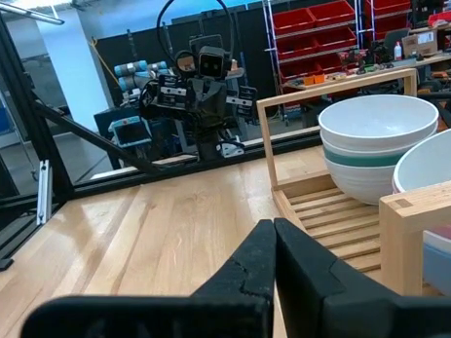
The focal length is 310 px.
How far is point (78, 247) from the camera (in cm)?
51.4
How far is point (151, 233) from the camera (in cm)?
51.5
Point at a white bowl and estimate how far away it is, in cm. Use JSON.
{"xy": [369, 123], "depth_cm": 46.2}
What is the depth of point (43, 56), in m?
4.005
